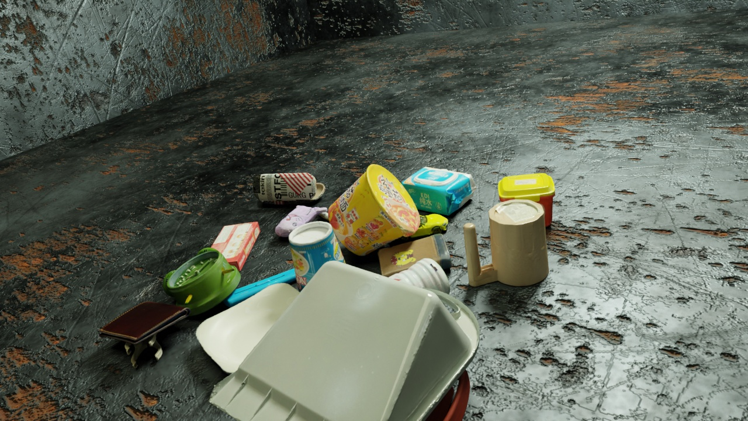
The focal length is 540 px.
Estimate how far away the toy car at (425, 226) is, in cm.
97.8
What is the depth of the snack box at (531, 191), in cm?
92.3
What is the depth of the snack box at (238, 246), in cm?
105.2
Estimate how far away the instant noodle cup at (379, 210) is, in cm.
92.6
